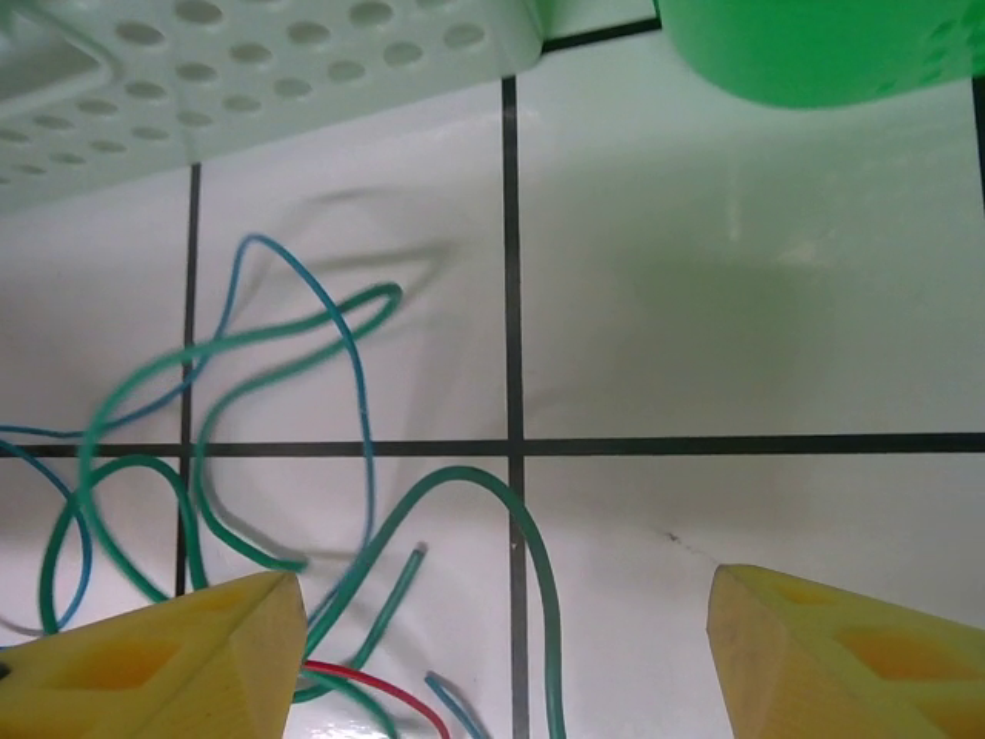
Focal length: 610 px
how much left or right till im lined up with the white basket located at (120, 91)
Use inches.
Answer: For the white basket located at (120, 91): 3.5 in left.
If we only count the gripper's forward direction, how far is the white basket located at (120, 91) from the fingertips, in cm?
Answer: Roughly 8.5 cm.
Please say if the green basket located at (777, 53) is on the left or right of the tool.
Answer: My answer: right.
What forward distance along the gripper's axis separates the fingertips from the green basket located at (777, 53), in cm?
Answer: Approximately 4.9 cm.
